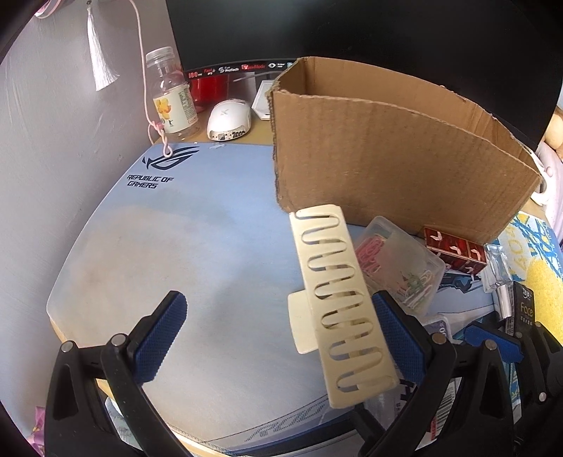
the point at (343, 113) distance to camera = 0.097m
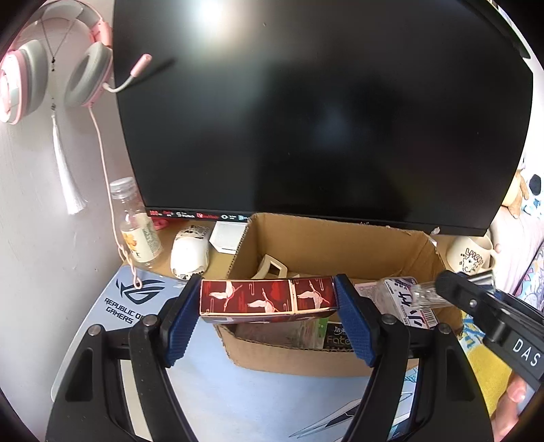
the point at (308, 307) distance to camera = 0.100m
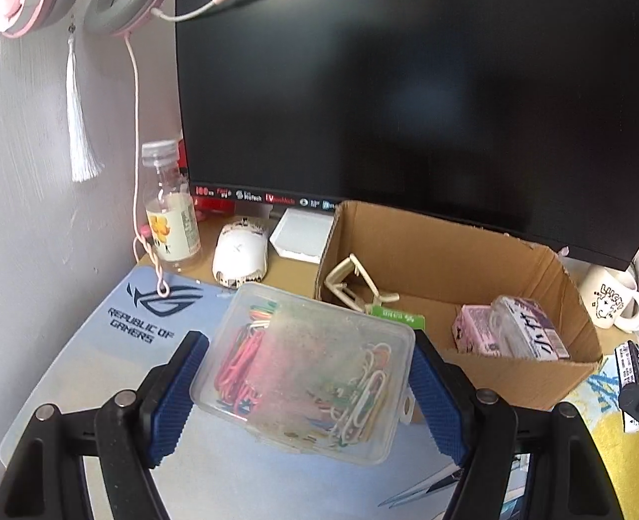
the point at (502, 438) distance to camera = 0.056m
